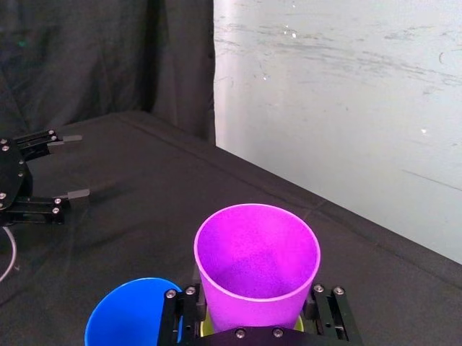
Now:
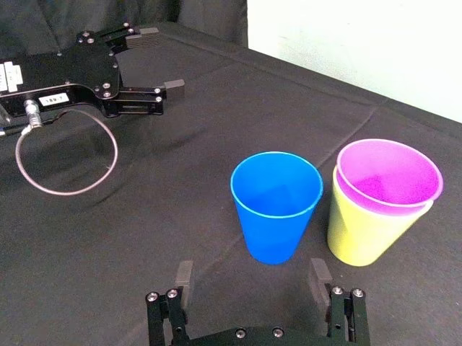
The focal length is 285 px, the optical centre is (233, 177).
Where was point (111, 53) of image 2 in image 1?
[21, 161]
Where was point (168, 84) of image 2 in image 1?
[72, 194]
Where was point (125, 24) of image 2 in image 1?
[51, 132]
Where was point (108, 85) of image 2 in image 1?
[4, 195]
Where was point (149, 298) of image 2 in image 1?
out of view
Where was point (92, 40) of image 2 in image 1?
[7, 148]
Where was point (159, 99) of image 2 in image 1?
[57, 210]
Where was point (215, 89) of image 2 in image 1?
[160, 182]
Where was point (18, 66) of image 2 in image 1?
out of view
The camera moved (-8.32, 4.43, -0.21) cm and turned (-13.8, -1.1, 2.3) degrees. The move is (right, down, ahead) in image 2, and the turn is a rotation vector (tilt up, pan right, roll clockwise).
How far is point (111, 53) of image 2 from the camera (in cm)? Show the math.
In image 1: (21, 161)
Lens distortion: small
Corrected for the turn = (21, 161) rotated by (13.8, 1.1, -2.3) degrees = (19, 99)
Disparity in x = 19 − 111 = -92 px
Pixels from centre = 19 − 233 = -214 px
Depth = (focal length × move right − pixels from centre × move ahead) / disparity = (285 × (-8.32) − (-214) × (-0.21)) / (-92) = (-2371.2 − 44.94) / (-92) = -2416.14 / (-92) = 26.3 cm
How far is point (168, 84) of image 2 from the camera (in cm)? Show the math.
In image 1: (72, 194)
Lens distortion: small
Corrected for the turn = (72, 194) rotated by (13.8, 1.1, -2.3) degrees = (77, 131)
Disparity in x = 77 − 168 = -91 px
Pixels from centre = 77 − 233 = -156 px
Depth = (focal length × move right − pixels from centre × move ahead) / disparity = (285 × (-8.32) − (-156) × (-0.21)) / (-91) = (-2371.2 − 32.76) / (-91) = -2403.96 / (-91) = 26.4 cm
